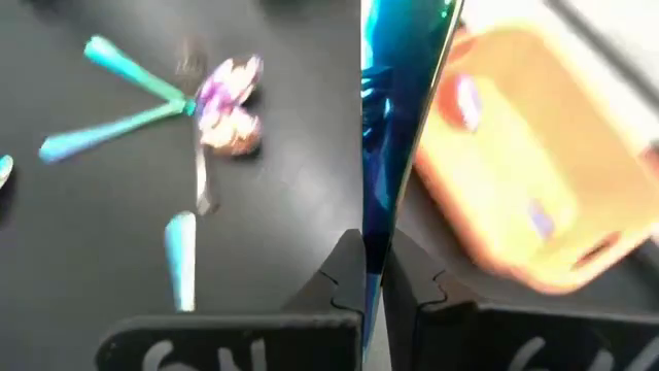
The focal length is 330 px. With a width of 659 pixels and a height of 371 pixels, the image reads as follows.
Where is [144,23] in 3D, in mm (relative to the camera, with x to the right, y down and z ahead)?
(-197, -171, 344)

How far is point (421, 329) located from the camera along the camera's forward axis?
62 millimetres

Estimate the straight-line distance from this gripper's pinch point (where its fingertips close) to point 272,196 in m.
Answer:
0.21

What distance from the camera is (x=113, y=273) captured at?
27.8 centimetres

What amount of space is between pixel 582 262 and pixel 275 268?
246mm

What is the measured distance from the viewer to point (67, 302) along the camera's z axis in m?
0.27

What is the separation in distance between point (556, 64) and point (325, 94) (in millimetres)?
210

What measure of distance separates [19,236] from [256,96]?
236 mm

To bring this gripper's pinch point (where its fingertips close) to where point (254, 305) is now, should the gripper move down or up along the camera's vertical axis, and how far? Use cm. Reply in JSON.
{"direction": "down", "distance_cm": 8.1}

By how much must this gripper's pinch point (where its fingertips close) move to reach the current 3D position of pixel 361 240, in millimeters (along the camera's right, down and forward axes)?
(-3, -4, -15)

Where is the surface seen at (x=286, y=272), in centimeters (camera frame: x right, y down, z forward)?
(-4.2, 7.4, 29.3)

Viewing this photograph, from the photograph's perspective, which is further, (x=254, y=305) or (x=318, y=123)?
(x=318, y=123)

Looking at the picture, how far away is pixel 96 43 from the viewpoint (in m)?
0.33

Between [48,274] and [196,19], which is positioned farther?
[196,19]

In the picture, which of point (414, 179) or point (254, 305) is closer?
point (254, 305)

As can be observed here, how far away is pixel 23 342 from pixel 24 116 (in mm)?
196

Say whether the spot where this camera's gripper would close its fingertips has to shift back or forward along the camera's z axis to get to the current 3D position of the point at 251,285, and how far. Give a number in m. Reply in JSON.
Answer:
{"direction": "forward", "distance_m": 0.178}

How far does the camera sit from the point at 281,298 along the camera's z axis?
0.29 metres

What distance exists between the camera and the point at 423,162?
29.9cm

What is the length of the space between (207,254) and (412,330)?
25.8cm

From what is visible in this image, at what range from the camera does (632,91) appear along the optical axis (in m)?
0.39

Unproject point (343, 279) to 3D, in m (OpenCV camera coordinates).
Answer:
(0.002, 0.019, 0.070)

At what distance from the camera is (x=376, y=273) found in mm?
96

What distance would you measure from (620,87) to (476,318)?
49.2 centimetres

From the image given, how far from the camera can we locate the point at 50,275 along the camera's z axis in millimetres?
273
